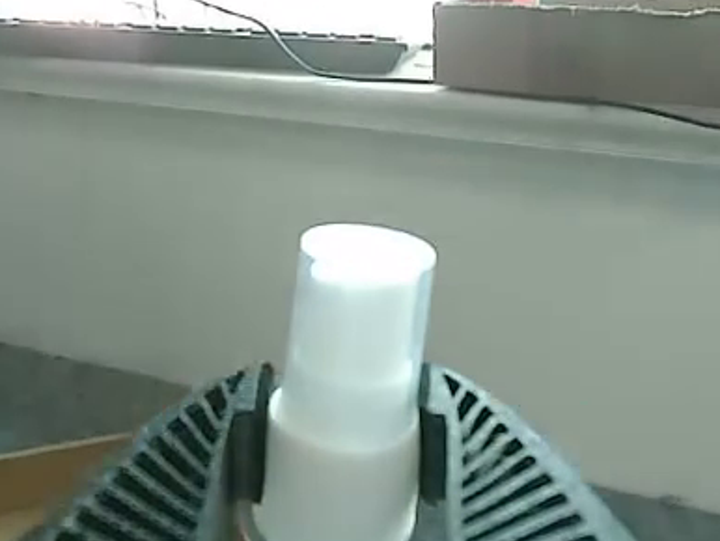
Prompt: How far does pixel column 226, row 170 lie from the point of view of this shot (millimeters)?
Response: 610

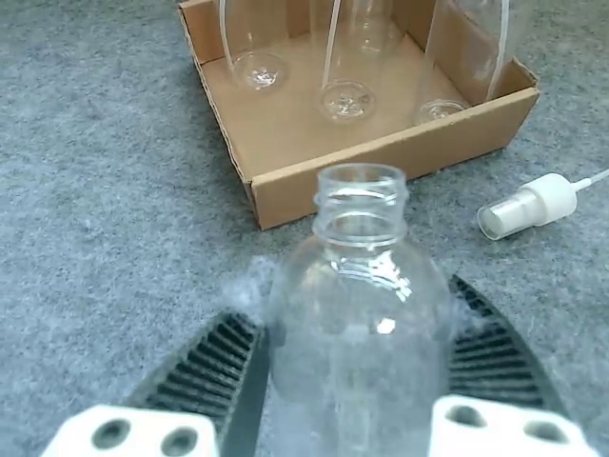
Prompt: How far does pixel column 120, row 206 lie from the point of view of this shot (millimeters)?
Response: 236

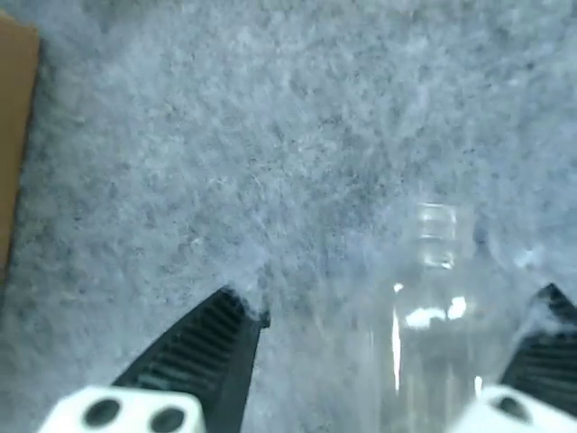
Prompt: How far does pixel column 37, row 87 lie from the point of view of this shot (millimeters)?
Response: 125

